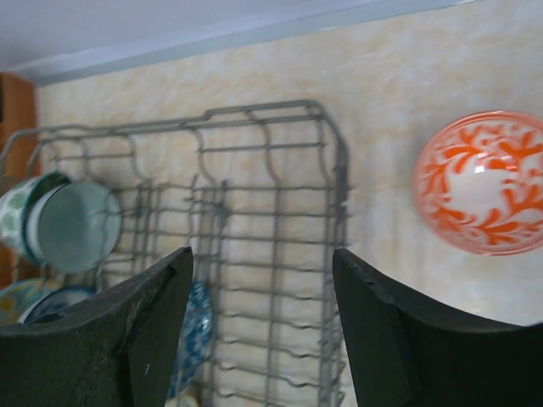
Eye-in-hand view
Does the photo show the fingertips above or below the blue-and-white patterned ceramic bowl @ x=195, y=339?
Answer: above
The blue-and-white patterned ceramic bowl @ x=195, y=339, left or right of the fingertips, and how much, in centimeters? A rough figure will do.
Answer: 8 cm left
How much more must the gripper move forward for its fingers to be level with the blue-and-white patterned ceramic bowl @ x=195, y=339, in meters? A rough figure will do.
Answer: 0.05 m
